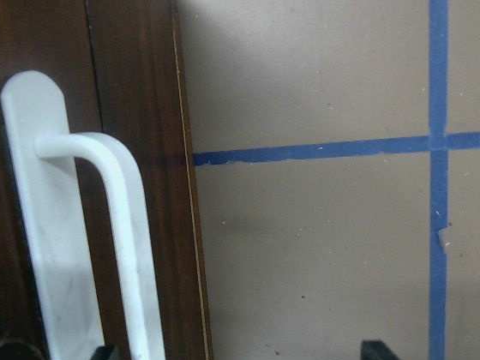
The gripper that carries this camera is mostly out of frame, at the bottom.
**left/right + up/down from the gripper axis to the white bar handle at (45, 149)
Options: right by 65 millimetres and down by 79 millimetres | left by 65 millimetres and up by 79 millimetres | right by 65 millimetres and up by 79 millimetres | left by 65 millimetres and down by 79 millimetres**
left by 65 millimetres and up by 79 millimetres

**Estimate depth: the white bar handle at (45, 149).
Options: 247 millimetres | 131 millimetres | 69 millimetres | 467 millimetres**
131 millimetres

